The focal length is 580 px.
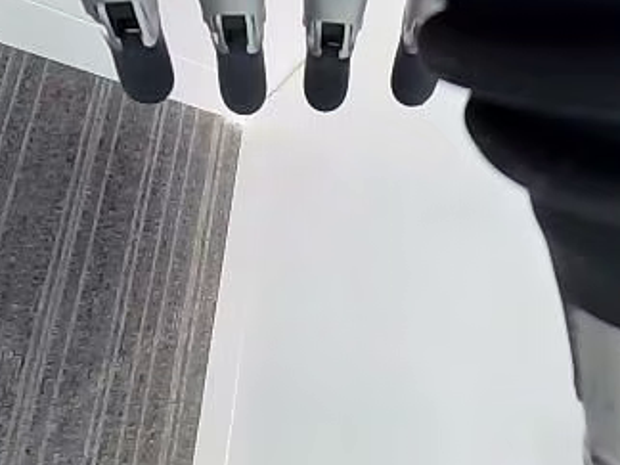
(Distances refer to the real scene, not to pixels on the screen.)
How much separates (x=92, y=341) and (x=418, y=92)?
533mm

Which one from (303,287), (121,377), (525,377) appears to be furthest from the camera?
(121,377)

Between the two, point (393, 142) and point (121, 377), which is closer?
point (393, 142)

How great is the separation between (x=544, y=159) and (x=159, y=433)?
62.3cm

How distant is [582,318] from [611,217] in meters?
0.019

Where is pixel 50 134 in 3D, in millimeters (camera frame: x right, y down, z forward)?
(-263, -103, 627)

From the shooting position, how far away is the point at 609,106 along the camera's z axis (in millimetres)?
50

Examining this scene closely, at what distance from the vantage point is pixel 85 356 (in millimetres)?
607

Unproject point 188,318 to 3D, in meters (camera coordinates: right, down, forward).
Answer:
(-0.127, 0.088, 0.657)

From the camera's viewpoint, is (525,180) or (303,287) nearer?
(525,180)

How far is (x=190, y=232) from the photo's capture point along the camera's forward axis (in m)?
0.674

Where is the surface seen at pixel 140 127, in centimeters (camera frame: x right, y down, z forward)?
(-18.8, -12.1, 67.1)

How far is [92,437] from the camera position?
0.599 meters

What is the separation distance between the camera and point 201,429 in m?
0.631

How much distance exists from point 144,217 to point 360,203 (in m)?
0.301

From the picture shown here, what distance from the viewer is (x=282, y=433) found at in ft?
1.582

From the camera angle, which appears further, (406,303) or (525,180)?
(406,303)

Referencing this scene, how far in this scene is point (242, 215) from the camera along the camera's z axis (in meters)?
0.669

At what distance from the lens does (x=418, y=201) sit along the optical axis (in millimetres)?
364

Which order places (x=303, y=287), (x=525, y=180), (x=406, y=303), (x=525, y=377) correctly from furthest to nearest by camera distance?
(x=303, y=287) > (x=406, y=303) > (x=525, y=377) > (x=525, y=180)

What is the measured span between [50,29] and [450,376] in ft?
1.682

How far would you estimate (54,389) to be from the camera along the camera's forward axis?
0.592 m

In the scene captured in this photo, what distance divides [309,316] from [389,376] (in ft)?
0.432
